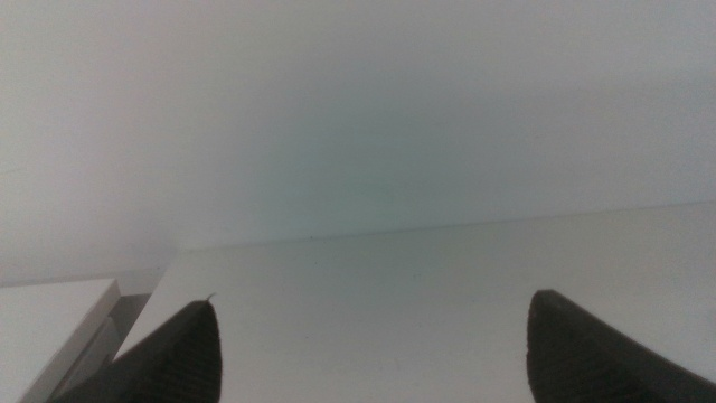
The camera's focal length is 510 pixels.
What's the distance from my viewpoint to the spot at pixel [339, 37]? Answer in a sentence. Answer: The camera is separated from the spot at pixel [339, 37] by 57 cm.
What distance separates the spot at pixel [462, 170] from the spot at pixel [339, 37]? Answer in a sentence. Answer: The distance of the spot at pixel [462, 170] from the spot at pixel [339, 37] is about 22 cm.
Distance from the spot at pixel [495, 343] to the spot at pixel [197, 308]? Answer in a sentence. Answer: Going straight from the spot at pixel [197, 308] to the spot at pixel [495, 343] covers 38 cm.
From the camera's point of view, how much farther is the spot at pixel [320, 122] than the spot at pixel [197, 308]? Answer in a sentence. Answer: With the spot at pixel [197, 308] set to zero depth, the spot at pixel [320, 122] sits at 50 cm.
